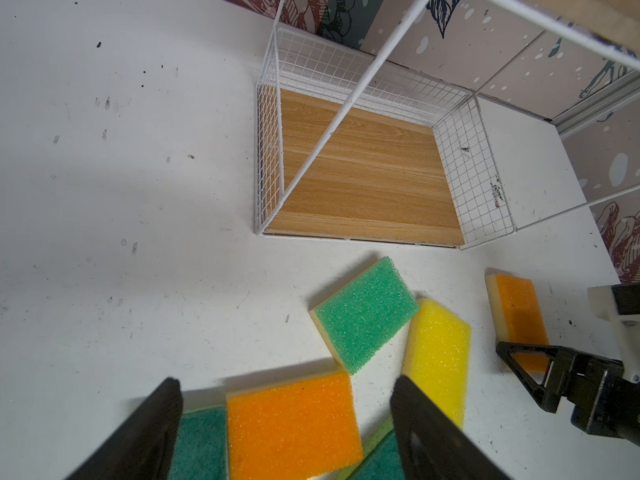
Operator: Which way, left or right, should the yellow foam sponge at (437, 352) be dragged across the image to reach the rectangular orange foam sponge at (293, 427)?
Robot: left
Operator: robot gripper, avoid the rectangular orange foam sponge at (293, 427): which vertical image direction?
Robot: up
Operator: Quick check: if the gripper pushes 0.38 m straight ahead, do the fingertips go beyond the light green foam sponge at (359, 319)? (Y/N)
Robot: Y
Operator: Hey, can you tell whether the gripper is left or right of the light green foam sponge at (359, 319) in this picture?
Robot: left
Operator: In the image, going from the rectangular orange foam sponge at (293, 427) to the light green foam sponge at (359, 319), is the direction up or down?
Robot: up
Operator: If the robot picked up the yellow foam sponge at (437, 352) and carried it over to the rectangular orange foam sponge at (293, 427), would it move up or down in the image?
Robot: down
